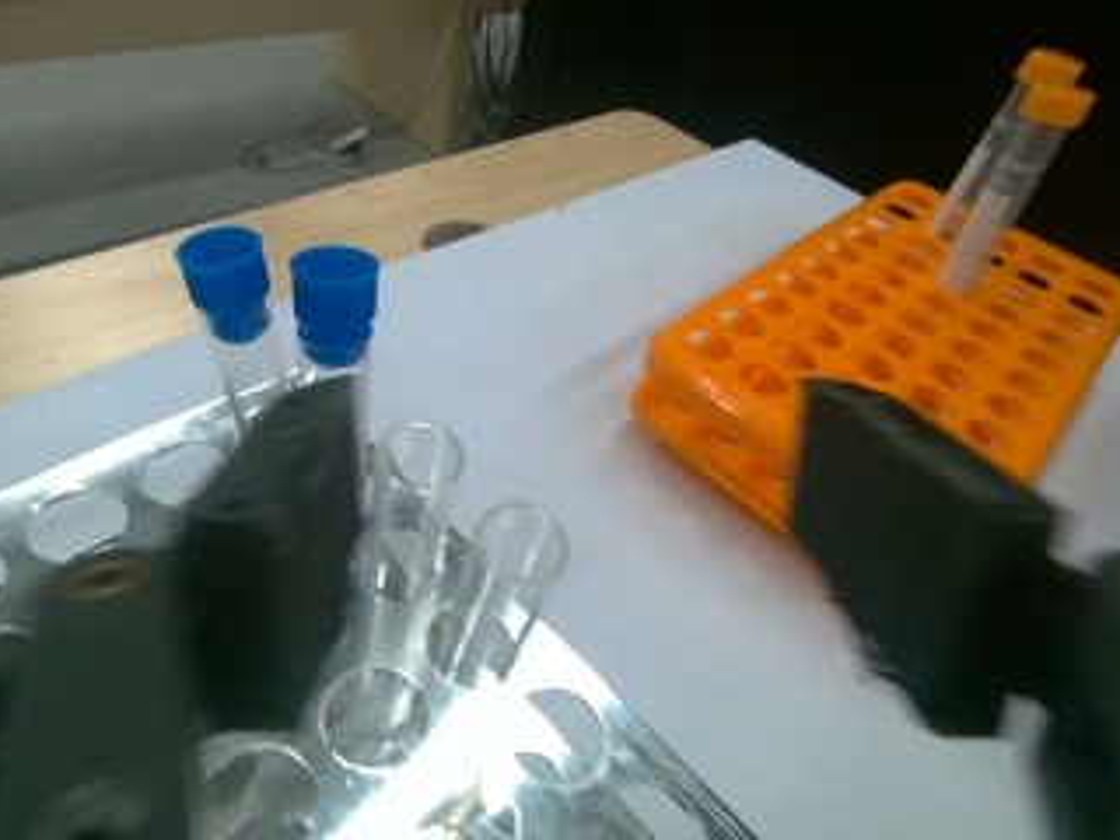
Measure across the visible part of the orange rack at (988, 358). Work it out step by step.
Actual size ≈ 12.4 cm
Edges: (742, 279), (1045, 461)
Apparent size = √((1045 − 742)² + (461 − 279)²) = 353 px
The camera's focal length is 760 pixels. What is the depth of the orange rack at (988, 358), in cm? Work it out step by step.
Depth = focal length × actual size ÷ apparent size = 760 × 12.4 ÷ 353 = 26.7 cm
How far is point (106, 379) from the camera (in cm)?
28.0
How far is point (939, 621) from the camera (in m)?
0.07
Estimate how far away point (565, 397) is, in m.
0.31
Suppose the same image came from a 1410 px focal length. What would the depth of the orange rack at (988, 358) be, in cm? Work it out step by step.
Depth = focal length × actual size ÷ apparent size = 1410 × 12.4 ÷ 353 = 49.5 cm
